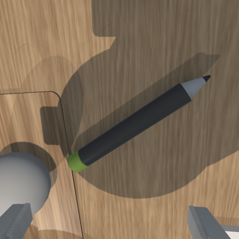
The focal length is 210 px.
Camera view: the ball @ (11,184) left or right of the gripper?
Answer: left
Which way should you move, and how far in each direction, so you point directly at the marker @ (136,123), in millimeters?
Answer: right 15 and up 7
How far should the end effector advance along its axis to be level with the marker @ (136,123), in millimeters?
Answer: 85
